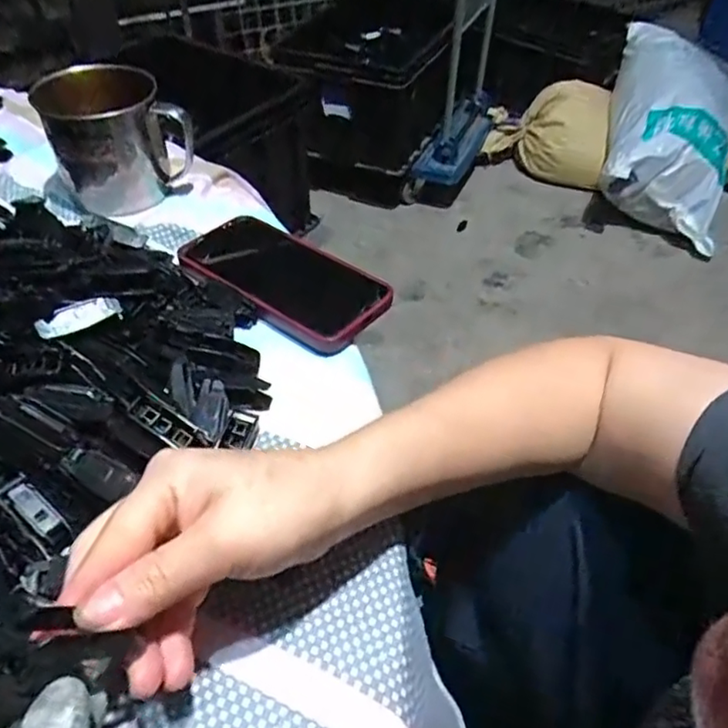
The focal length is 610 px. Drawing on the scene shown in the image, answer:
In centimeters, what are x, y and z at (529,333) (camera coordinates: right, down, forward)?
(45.7, -8.4, 167.5)

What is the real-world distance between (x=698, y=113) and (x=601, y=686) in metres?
1.834

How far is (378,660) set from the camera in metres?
0.274

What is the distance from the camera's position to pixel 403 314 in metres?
1.583

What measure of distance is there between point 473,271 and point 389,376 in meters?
0.472

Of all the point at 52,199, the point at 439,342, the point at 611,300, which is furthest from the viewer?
the point at 611,300

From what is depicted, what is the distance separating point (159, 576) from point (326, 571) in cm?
10.8

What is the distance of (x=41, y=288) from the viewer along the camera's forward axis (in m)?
0.370

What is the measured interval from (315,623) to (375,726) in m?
0.051

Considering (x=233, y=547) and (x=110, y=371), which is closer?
(x=233, y=547)

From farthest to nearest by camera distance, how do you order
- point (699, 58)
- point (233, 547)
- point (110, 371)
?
1. point (699, 58)
2. point (110, 371)
3. point (233, 547)

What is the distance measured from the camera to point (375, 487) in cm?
24.6

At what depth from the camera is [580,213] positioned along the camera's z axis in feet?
6.886

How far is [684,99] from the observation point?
216.0cm

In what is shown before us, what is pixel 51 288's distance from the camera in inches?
14.63

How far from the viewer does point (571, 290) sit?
1774mm

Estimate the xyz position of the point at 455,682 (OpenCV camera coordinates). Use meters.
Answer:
(0.071, 0.246, 0.469)

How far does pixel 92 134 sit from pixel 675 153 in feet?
5.705

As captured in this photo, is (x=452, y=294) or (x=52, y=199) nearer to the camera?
(x=52, y=199)

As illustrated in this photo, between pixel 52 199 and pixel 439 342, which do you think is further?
pixel 439 342

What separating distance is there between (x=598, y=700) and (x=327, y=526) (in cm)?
24.1

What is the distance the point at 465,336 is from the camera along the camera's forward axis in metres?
1.615

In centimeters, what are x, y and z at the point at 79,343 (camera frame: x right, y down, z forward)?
(-17.1, -1.2, 36.3)
